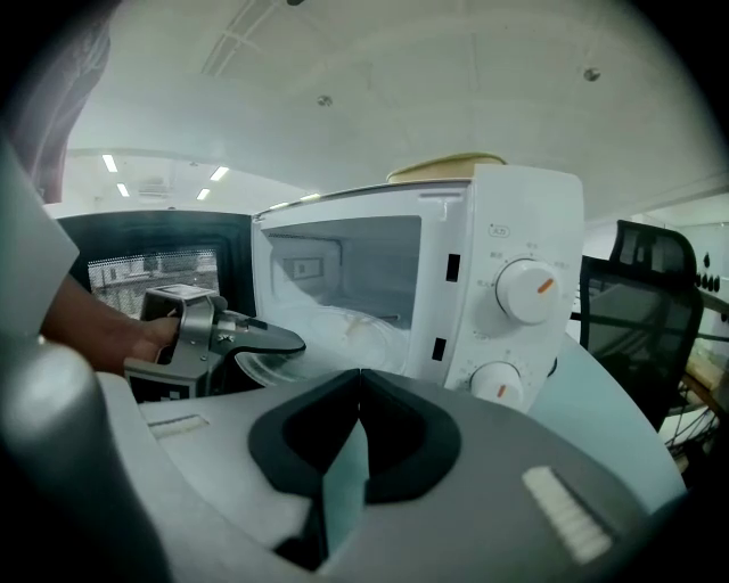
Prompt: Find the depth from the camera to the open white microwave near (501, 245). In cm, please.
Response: 9.9 cm

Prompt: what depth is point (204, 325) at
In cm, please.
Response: 13.5 cm

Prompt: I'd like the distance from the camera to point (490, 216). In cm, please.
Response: 10.1 cm

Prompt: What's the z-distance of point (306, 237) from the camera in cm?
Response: 40.2 cm

